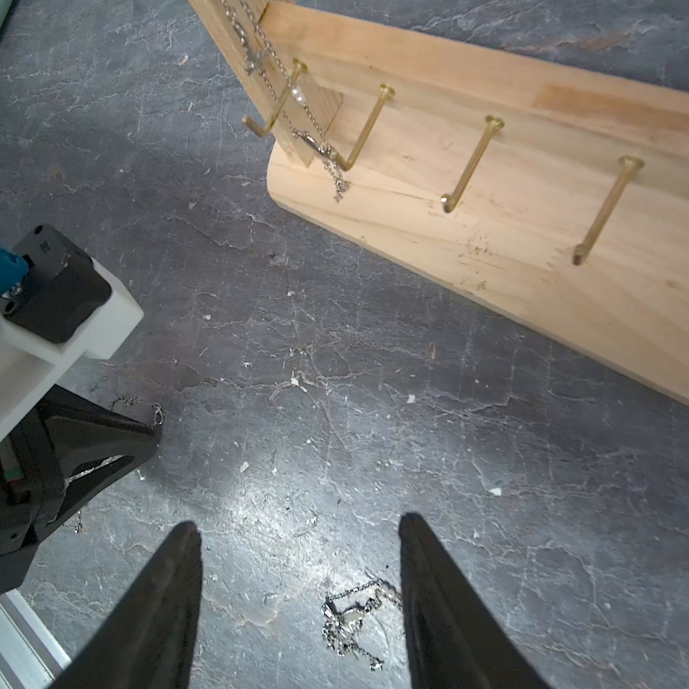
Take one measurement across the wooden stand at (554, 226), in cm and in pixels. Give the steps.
True size ≈ 10.4 cm
Edges: (531, 326), (591, 72)
Size in the image = √((591 − 531)² + (326 − 72)²) = 261 px
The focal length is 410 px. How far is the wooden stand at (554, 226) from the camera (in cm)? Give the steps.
Distance from the camera = focal length × true size ÷ size in the image = 410 × 10.4 ÷ 261 = 16.3 cm
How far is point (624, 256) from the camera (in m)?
0.182
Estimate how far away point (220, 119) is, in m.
0.289
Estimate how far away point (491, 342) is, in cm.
20.3
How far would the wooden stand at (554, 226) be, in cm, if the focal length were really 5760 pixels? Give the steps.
Distance from the camera = focal length × true size ÷ size in the image = 5760 × 10.4 ÷ 261 = 229.5 cm
